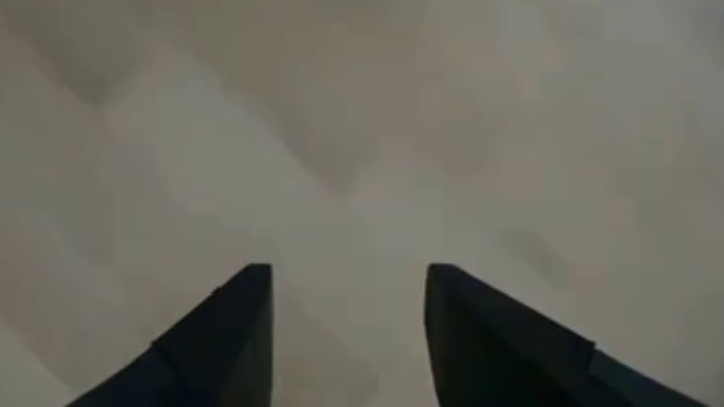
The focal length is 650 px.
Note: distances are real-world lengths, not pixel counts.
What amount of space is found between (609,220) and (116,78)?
0.761ft

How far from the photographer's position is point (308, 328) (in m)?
0.278

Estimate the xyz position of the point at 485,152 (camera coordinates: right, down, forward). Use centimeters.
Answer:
(5.5, -2.4, 30.1)

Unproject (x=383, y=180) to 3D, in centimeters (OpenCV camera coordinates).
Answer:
(0.9, -1.1, 29.1)

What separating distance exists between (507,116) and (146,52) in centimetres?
16.7

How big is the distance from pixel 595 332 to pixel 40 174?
0.830 ft

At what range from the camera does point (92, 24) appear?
274mm

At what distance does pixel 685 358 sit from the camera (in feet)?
1.009

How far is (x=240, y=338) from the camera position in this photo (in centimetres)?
7.5

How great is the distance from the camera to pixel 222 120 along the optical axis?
28.1 cm

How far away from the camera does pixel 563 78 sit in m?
0.313

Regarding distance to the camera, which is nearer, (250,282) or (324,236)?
(250,282)

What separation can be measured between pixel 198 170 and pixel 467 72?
132 millimetres

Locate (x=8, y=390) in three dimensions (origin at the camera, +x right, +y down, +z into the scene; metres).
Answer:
(-0.145, 0.077, 0.252)

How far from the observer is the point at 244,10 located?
0.288m

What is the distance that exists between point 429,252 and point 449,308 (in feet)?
0.653

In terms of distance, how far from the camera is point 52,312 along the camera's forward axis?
10.18 inches

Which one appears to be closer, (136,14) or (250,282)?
(250,282)

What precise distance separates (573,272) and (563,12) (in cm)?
12.1

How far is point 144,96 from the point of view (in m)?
0.275
